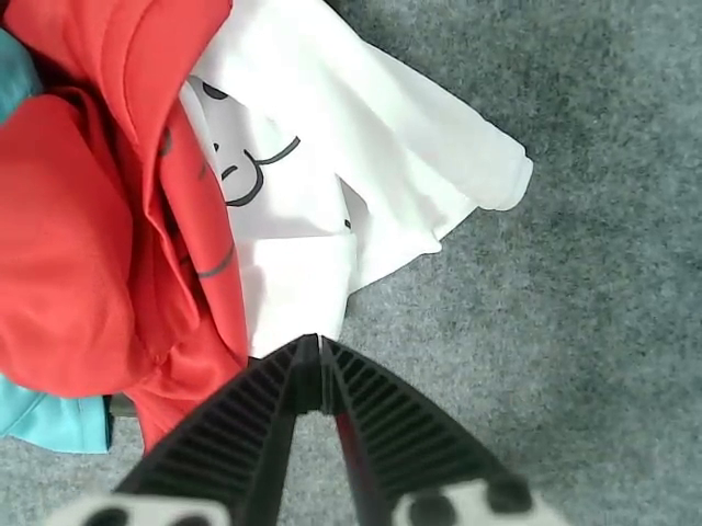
Prompt: Find the depth of the red shirt at column 89, row 219. Report lengths in centimetres. Digits only.
Response: 14.8

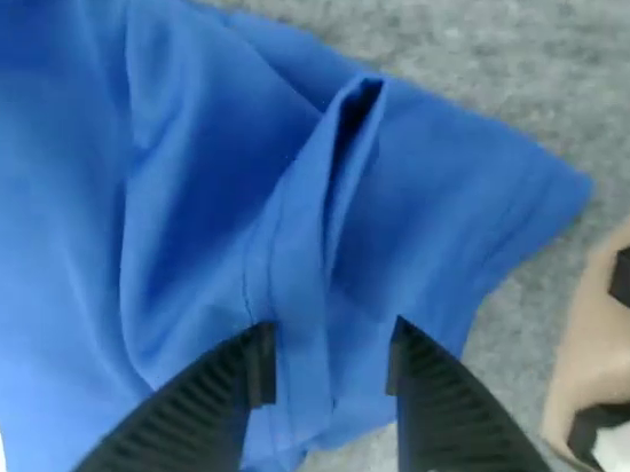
Prompt: Find the depth of the blue shirt at column 111, row 204. Report lengths in centimetres. Digits only.
Response: 13.2

